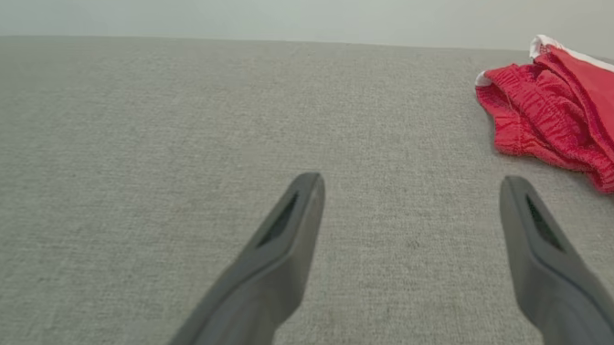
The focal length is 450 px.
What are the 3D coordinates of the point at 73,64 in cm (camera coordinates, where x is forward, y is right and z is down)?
(40.4, -18.6, -8.9)

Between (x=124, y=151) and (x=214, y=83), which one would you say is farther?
(x=214, y=83)

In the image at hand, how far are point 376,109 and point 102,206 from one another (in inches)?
6.67

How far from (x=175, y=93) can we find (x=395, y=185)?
0.178 m

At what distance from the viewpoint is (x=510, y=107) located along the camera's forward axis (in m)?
0.280

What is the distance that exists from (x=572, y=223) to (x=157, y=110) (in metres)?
0.264

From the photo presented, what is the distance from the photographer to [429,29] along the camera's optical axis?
0.678 m

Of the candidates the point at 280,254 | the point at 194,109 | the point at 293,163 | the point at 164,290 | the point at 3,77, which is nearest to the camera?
the point at 280,254

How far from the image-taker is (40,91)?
360mm

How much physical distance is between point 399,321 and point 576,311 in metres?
0.131

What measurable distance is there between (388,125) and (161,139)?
0.451ft

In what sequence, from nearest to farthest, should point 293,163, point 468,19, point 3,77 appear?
point 293,163 < point 3,77 < point 468,19

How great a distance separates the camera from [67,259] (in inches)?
8.98

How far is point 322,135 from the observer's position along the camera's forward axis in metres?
0.288

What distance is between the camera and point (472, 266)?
20.5 centimetres

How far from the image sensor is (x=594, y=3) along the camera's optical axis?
1.969 ft

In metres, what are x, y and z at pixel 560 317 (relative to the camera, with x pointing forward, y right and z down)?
(0.068, 0.040, 0.024)

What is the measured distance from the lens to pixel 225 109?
12.57 inches

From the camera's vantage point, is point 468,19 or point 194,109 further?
point 468,19

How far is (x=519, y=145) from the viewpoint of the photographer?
0.252m

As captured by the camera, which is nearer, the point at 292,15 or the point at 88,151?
the point at 88,151

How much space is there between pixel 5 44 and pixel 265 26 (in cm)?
34.9

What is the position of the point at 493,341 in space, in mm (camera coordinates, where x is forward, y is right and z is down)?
(178, 74, 69)
